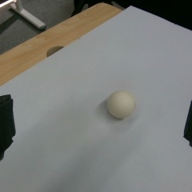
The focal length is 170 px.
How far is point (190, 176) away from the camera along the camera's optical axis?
0.223 metres

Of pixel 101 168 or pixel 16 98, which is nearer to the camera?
pixel 101 168

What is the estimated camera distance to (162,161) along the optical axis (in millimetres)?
231

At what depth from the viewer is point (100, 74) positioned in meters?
0.314

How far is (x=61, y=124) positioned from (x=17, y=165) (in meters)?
0.077

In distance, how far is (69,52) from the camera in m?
0.344

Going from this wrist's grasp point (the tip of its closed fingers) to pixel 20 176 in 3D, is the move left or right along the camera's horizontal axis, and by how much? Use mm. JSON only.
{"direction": "left", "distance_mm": 93}

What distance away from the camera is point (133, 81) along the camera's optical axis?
1.016 feet

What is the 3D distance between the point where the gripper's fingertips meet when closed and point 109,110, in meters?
0.139

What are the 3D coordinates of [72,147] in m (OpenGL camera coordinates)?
(-0.032, -0.069, -0.231)

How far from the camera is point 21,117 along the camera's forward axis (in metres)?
0.250

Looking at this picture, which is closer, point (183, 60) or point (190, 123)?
point (190, 123)

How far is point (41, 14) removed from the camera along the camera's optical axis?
157.4cm

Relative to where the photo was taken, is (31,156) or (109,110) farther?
(109,110)

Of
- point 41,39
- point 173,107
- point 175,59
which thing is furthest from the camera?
point 41,39

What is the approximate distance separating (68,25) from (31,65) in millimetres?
159

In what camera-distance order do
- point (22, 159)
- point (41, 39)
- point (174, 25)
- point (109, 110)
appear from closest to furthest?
point (22, 159) → point (109, 110) → point (41, 39) → point (174, 25)

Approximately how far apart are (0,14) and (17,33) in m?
0.362

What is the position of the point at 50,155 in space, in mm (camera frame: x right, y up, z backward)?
(-59, -78, -222)

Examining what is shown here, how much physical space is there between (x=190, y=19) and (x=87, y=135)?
66.8cm

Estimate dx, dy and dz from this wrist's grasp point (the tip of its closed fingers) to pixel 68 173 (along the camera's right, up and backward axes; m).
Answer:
(-0.035, -0.088, -0.098)

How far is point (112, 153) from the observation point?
0.758 feet

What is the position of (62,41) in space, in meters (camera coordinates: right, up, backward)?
(-0.077, 0.124, -0.395)

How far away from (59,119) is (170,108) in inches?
6.85

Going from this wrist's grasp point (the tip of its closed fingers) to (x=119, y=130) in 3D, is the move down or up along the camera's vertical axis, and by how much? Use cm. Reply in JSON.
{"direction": "down", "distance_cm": 4.2}

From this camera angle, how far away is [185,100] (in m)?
0.293

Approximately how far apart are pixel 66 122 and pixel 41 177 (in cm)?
7.9
